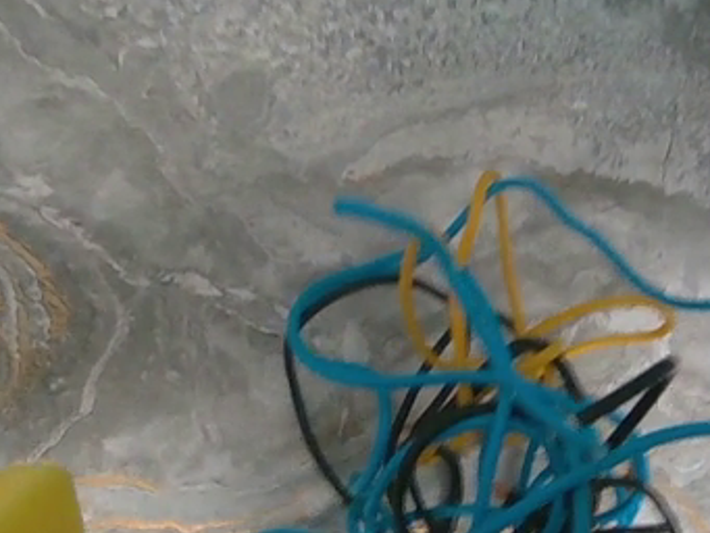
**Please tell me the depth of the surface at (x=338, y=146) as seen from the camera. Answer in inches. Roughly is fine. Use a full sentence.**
Looking through the camera, the surface at (x=338, y=146) is about 6 inches away.

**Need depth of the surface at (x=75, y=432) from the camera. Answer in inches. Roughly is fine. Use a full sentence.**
The surface at (x=75, y=432) lies at roughly 6 inches from the camera.

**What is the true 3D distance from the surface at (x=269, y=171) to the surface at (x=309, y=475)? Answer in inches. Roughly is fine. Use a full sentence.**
The estimated distance from the surface at (x=309, y=475) to the surface at (x=269, y=171) is 2 inches.

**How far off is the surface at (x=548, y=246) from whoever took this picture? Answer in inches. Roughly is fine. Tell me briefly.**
The depth of the surface at (x=548, y=246) is 6 inches.

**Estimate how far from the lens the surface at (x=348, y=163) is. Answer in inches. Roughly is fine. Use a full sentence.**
The z-distance from the camera to the surface at (x=348, y=163) is 6 inches.

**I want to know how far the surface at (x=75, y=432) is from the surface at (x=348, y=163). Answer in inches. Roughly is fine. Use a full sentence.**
The surface at (x=348, y=163) lies at a distance from the surface at (x=75, y=432) of about 3 inches.

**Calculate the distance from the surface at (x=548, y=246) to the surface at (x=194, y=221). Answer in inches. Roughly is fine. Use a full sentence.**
In the real scene, the surface at (x=548, y=246) and the surface at (x=194, y=221) are separated by 3 inches, point to point.

